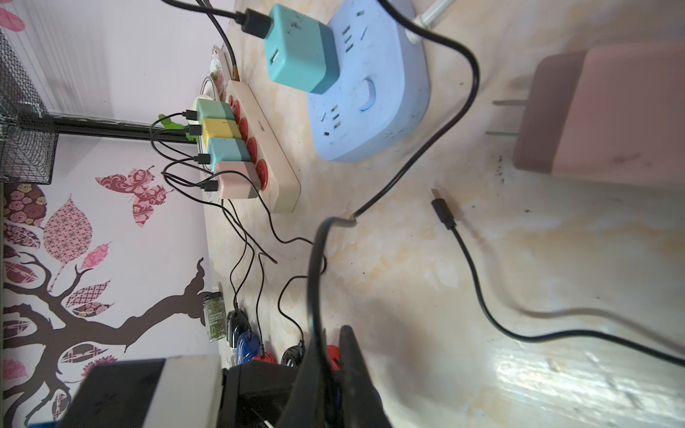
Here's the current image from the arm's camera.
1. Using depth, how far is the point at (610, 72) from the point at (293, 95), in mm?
270 millimetres
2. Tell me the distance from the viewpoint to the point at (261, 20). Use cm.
15.3 centimetres
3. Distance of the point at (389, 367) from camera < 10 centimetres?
nope
